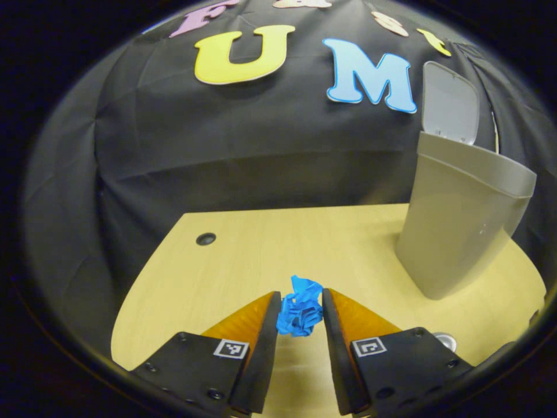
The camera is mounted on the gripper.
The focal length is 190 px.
[request] Which is closest to the camera between the point at (275, 279) and the point at (196, 202)?
[reply] The point at (275, 279) is nearer the lens.
[request] Out of the point at (219, 106) and the point at (217, 201), which one is the farther away?
[reply] The point at (217, 201), by depth.
[request] Please report the distance between the lens and the point at (409, 123). (Unit: inches)
[reply] Around 19.2in.
[request] what is distance of the point at (199, 206) to the camera
(Unit: inches)
[reply] Its depth is about 24.7in.
[request] How far apart, point to point, are the point at (219, 106) and the point at (196, 202) (inches)?
[reply] About 14.8in apart.
[request] Estimate how far from the lens the point at (250, 335) is. (Unit: inches)
[reply] That's 2.9in.
